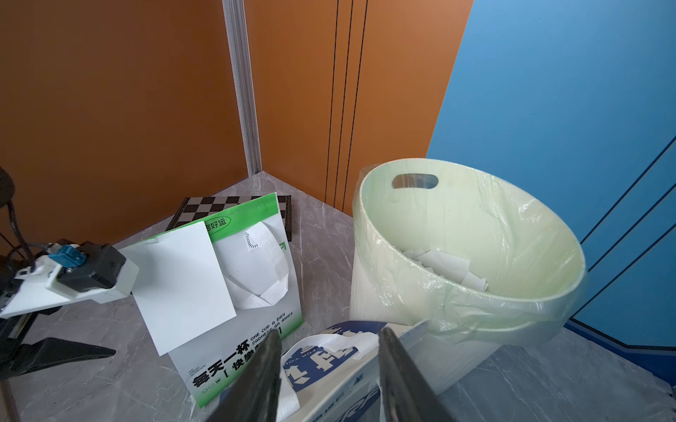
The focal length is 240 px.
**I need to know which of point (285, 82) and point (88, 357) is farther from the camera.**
point (285, 82)

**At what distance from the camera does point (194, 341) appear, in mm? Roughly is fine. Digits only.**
314

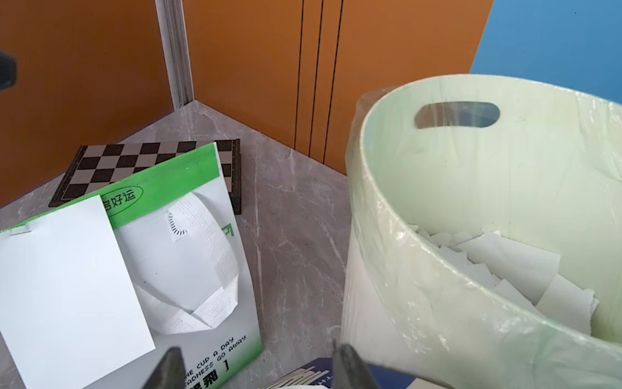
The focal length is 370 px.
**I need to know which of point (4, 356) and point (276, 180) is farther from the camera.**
point (276, 180)

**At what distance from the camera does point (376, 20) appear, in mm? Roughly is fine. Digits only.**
547

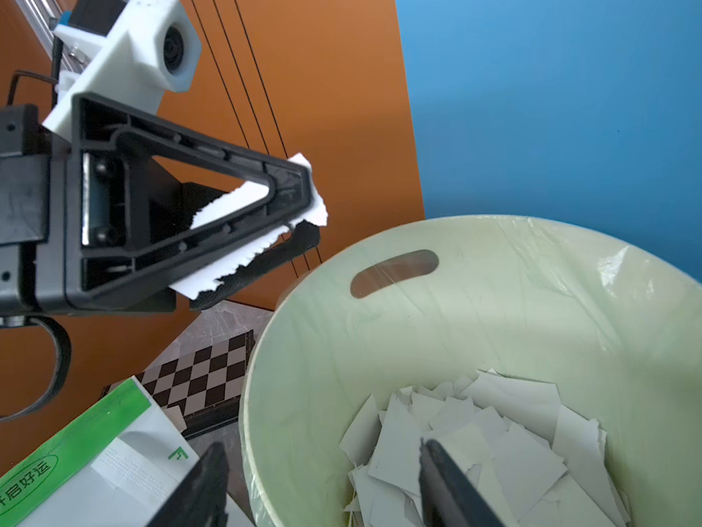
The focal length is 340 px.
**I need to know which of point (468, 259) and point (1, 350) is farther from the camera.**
point (1, 350)

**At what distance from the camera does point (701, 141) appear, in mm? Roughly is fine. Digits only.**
312

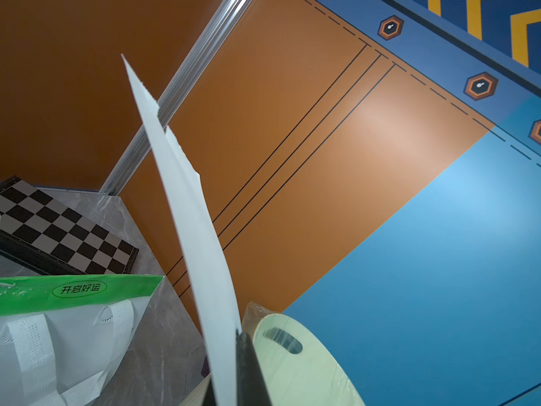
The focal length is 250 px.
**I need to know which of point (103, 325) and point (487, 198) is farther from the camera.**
point (487, 198)

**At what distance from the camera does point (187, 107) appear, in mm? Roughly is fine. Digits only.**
719

